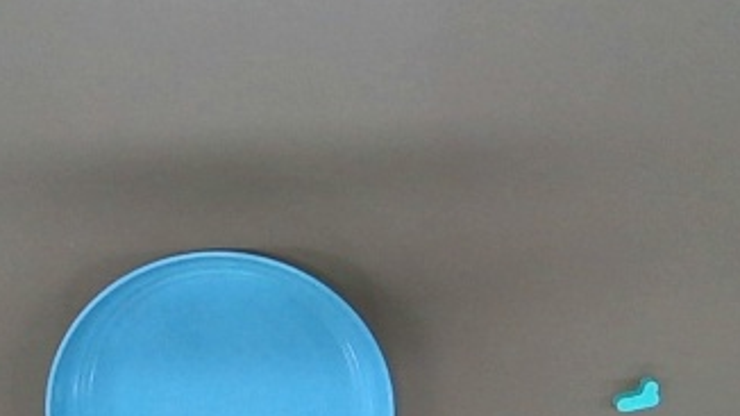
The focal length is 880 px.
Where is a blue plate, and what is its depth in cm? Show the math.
Position in the image: (221, 403)
Opposite edges: (48, 411), (393, 411)
Size in pixels = 393 − 48 = 345 px
Real size ≈ 19.6 cm
Depth = focal length × real size ÷ size in pixels = 880 × 19.6 ÷ 345 = 50.0 cm
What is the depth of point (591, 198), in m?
0.50
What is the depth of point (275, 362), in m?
0.51
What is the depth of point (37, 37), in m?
0.48
